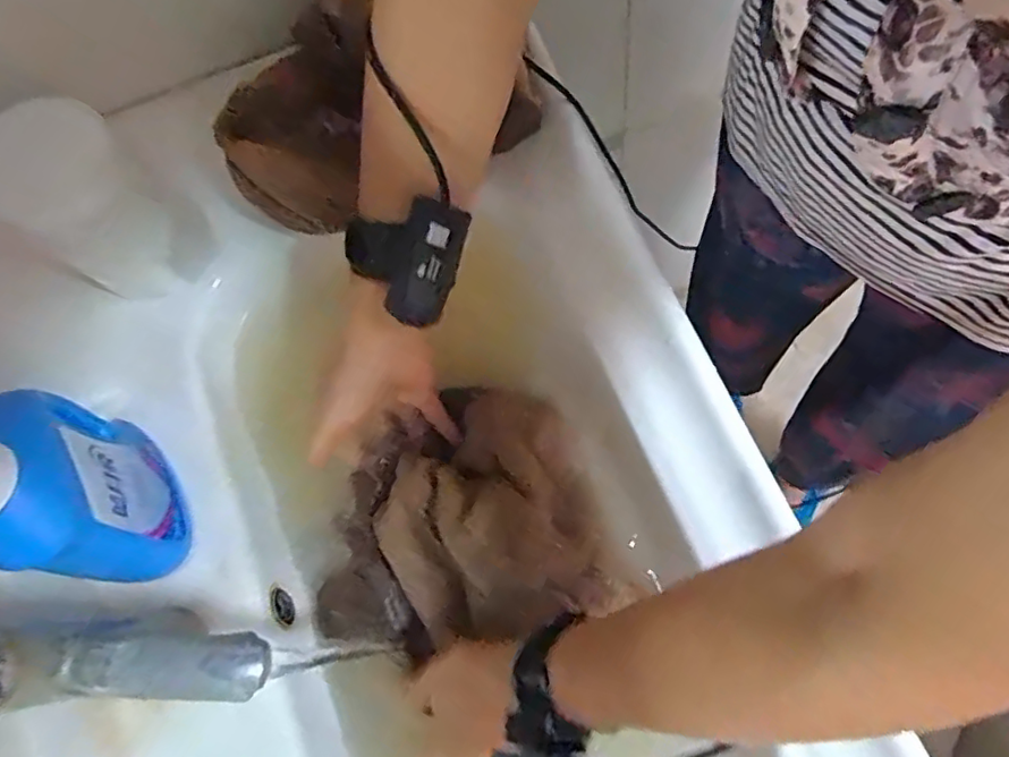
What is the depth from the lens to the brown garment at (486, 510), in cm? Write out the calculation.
Opposite edges: (316, 593), (621, 593)
True size across the view ≈ 22.2 cm
Size in pixels = 621 - 316 = 305 px
Focal length ≈ 650 px
Distance from the camera = focal length × true size / size in pixels = 650 × 22.2 / 305 = 47.3 cm
